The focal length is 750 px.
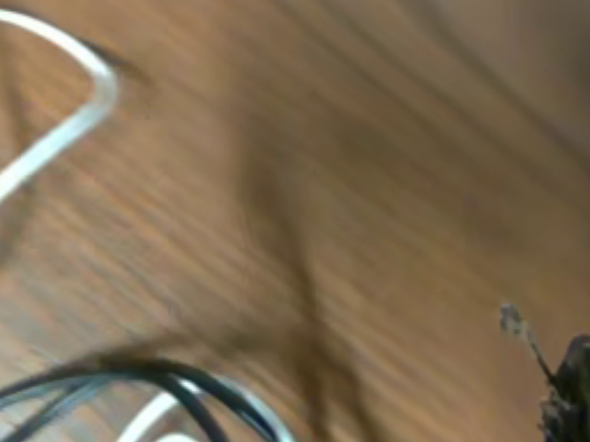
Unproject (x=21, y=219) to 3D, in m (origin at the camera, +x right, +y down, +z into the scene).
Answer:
(-0.090, 0.000, 0.236)

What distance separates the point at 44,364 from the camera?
233 mm

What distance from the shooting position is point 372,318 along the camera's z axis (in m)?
0.25

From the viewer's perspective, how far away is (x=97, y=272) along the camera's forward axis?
0.784 feet

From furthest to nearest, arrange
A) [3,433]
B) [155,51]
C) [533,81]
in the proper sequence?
[533,81] → [155,51] → [3,433]

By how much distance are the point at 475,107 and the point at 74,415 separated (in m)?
0.17

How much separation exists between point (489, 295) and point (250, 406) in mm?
85

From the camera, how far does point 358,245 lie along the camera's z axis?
25.5 centimetres

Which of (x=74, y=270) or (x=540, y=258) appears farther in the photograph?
(x=540, y=258)

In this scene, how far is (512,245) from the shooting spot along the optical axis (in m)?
0.26

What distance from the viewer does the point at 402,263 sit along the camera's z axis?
0.841 ft

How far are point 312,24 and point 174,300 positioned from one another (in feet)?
0.35

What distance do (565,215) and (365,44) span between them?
0.284 feet

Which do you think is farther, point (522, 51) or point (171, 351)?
point (522, 51)

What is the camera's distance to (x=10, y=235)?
0.772 ft

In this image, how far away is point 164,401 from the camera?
239 millimetres

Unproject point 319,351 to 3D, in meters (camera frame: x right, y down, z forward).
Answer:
(0.006, 0.041, 0.249)

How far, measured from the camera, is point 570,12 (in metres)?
0.28

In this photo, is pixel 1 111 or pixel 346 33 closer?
pixel 1 111

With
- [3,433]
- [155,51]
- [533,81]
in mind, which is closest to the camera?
[3,433]

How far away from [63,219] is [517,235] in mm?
149

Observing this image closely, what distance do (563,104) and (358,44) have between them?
2.84 inches

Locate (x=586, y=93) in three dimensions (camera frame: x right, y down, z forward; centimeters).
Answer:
(9.8, -4.5, 27.3)
